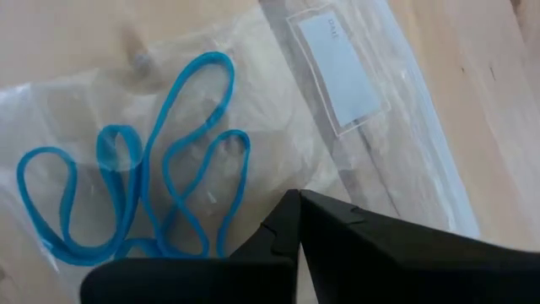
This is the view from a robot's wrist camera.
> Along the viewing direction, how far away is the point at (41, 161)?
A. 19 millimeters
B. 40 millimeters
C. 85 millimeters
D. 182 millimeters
C.
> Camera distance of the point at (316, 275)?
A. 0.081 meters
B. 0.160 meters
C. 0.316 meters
A.
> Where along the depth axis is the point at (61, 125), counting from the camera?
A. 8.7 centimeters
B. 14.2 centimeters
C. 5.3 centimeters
A.
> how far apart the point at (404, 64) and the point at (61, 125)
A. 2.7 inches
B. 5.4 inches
B.
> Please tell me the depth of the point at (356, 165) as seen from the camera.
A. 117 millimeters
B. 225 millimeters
A.
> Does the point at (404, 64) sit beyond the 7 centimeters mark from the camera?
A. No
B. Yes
B.
